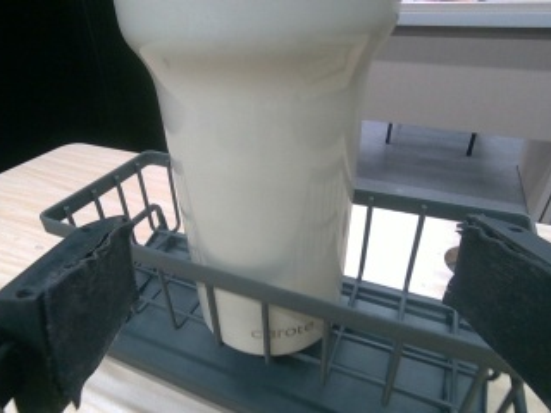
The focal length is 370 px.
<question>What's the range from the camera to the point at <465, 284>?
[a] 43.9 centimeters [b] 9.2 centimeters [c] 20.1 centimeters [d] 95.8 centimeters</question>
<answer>[b]</answer>
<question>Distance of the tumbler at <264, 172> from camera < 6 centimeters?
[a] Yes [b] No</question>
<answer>[b]</answer>
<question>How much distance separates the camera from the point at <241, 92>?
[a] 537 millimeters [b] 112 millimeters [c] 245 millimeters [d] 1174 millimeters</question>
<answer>[b]</answer>
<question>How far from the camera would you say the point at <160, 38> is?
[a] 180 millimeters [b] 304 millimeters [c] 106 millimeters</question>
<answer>[c]</answer>
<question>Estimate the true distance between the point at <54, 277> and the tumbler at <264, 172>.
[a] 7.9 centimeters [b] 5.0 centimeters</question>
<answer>[a]</answer>
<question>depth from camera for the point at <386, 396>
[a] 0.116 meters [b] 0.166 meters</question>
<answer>[b]</answer>
